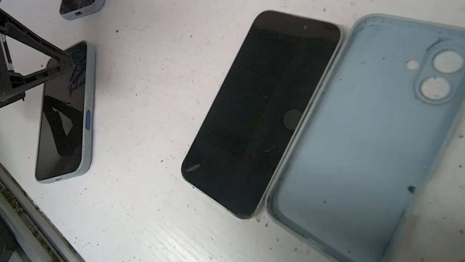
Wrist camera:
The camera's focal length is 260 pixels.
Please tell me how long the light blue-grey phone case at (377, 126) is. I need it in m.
0.155 m
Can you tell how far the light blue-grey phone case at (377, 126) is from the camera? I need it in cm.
16.3 cm
